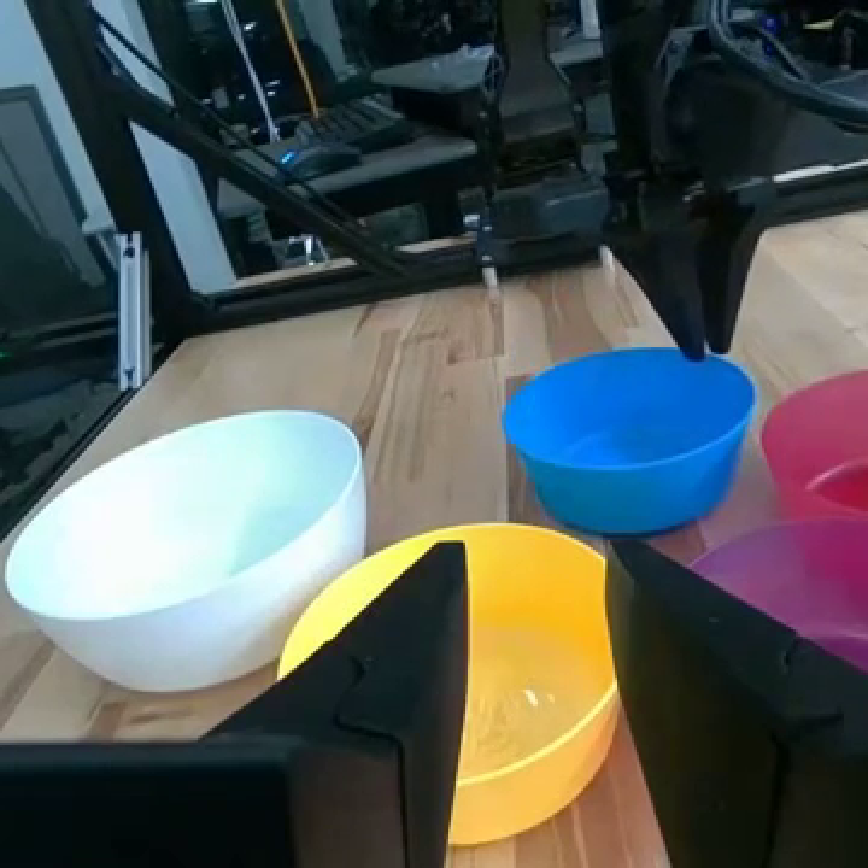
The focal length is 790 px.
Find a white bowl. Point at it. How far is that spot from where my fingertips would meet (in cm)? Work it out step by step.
Where the fingertips would meet: at (546, 570), depth ≈ 10.9 cm
White bowl: at (177, 555), depth ≈ 39.7 cm
Ahead = object depth - fingertip depth = 39.7 - 10.9 = 28.8 cm
Right of the fingertips ≈ -16.0 cm
Down from the fingertips ≈ 4.2 cm
Distance = sqrt(ahead^2 + right^2 + down^2) = sqrt(28.8^2 + (-16.0)^2 + 4.2^2) = 33.2 cm
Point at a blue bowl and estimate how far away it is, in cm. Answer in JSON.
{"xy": [628, 423], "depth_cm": 43.5}
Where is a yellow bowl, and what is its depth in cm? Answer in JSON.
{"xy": [541, 710], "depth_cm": 27.5}
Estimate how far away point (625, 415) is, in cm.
43.4
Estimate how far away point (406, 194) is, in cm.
105.3
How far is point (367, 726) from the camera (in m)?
0.059
